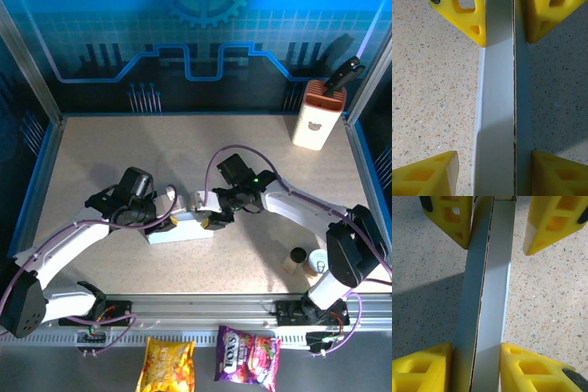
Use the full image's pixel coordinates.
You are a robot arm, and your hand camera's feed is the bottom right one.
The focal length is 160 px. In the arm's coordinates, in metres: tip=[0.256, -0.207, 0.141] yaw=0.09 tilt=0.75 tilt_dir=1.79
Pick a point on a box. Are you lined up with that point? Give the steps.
Box: pixel (487, 298)
Going straight down, the gripper lands at: (475, 352)
Gap right in the picture ~ 0.008 m
Gap up in the picture ~ 0.029 m
Picture right, in the arm's axes = (cos(yaw), sin(yaw)) = (cos(0.09), sin(0.09)) = (0.996, 0.090)
Picture up, in the arm's axes = (-sin(yaw), cos(yaw)) = (-0.090, 0.996)
Move = gap right * picture right + gap up * picture up = 0.008 * (0.996, 0.090) + 0.029 * (-0.090, 0.996) = (0.005, 0.030) m
Target = tip + move = (0.256, -0.207) + (0.005, 0.030) = (0.261, -0.177) m
Length of the move = sqrt(0.005**2 + 0.030**2) = 0.030 m
Lined up (within 0.02 m)? 0.030 >= 0.02, so no
